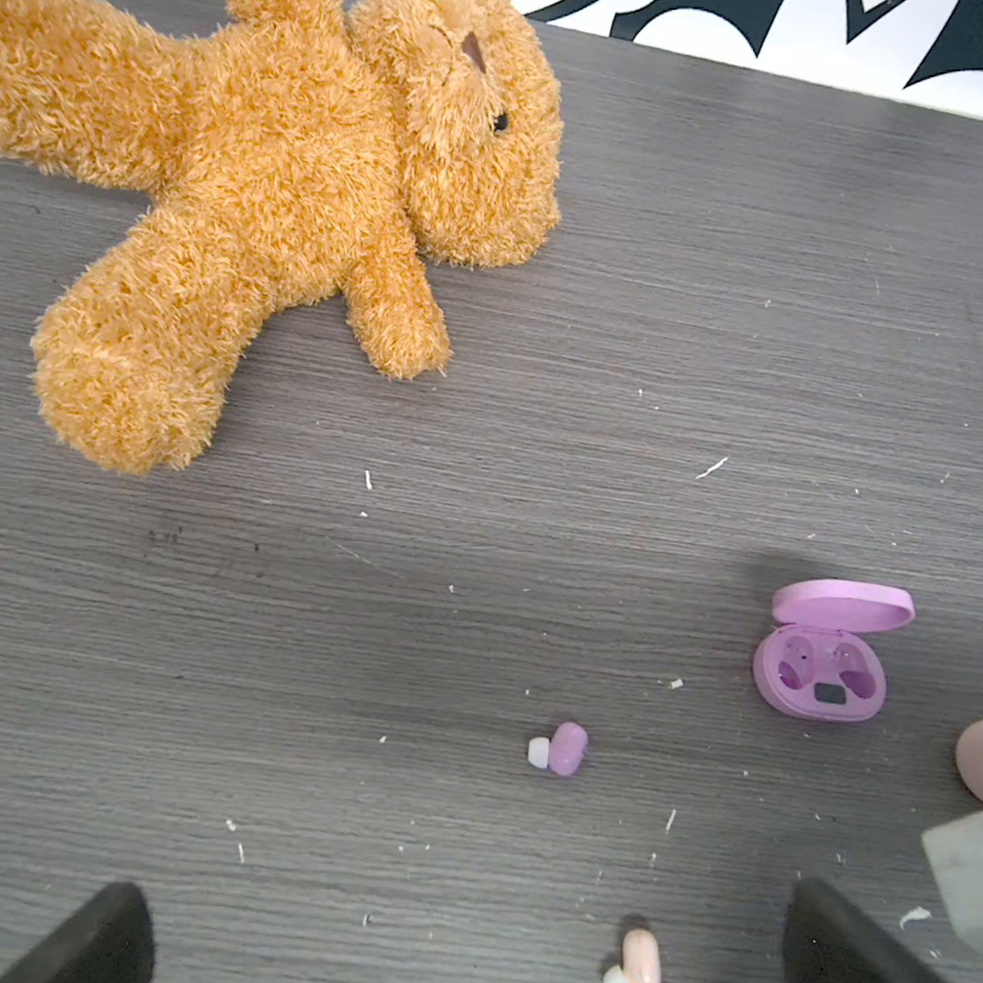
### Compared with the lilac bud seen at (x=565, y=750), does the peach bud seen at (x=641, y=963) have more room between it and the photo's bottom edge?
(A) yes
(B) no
(B)

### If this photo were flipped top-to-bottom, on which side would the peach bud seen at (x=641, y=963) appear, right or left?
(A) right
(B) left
(A)

